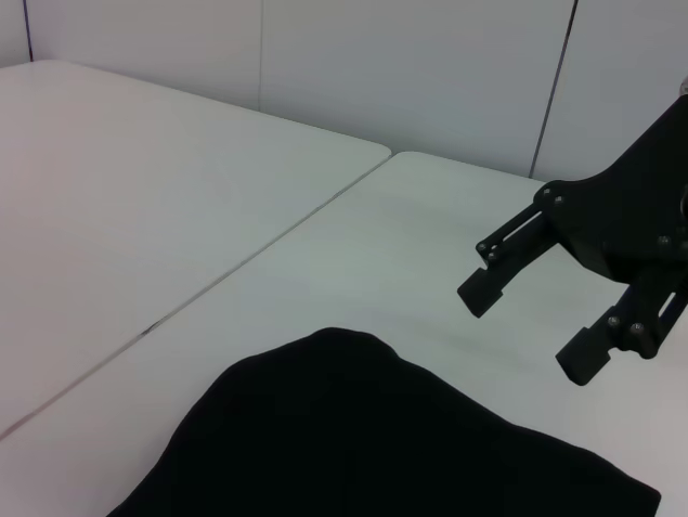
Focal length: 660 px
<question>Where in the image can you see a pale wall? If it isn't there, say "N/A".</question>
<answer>(410,64)</answer>
